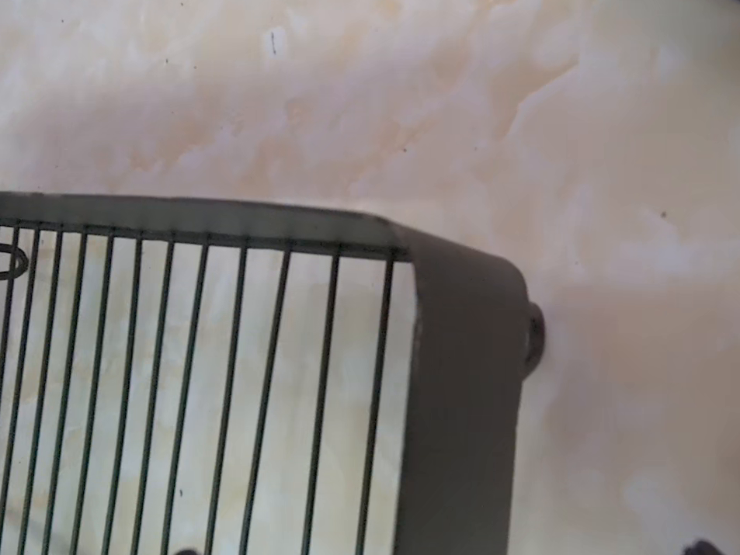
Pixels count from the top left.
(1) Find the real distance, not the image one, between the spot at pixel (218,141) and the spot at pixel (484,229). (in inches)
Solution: approximately 4.6 inches
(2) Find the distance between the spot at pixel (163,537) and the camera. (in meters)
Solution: approximately 0.208 meters
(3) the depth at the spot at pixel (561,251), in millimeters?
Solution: approximately 130 millimeters
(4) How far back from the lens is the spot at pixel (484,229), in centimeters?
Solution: approximately 14.3 centimeters
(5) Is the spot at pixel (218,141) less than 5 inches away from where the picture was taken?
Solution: nope
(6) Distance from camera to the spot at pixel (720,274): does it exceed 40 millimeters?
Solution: yep
